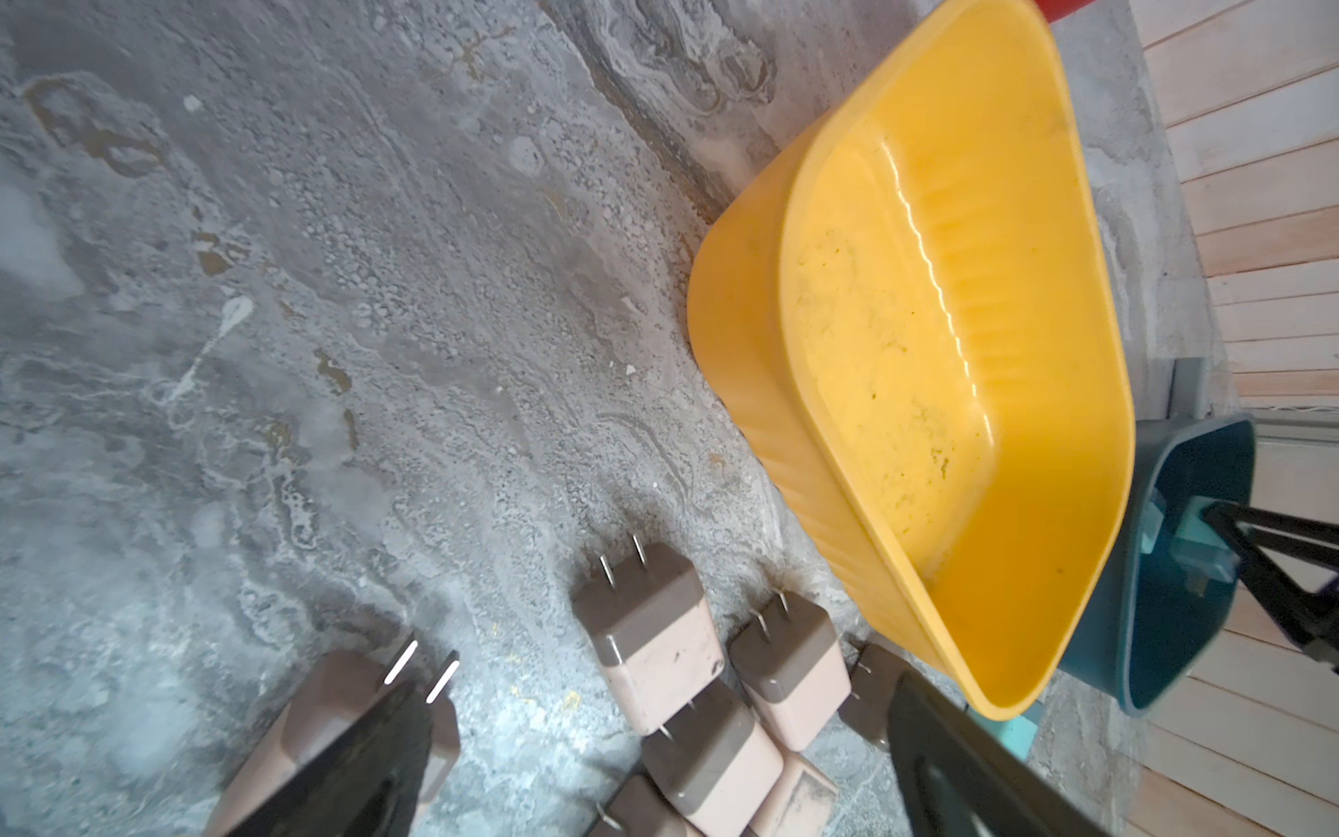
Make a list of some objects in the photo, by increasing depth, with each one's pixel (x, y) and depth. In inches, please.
beige brown power adapter: [342, 685], 4.6 in
beige brown power adapter: [647, 619], 5.8 in
yellow plastic bin: [906, 317], 9.2 in
light blue block: [1017, 735], 11.3 in
dark teal plastic bin: [1144, 623], 13.5 in

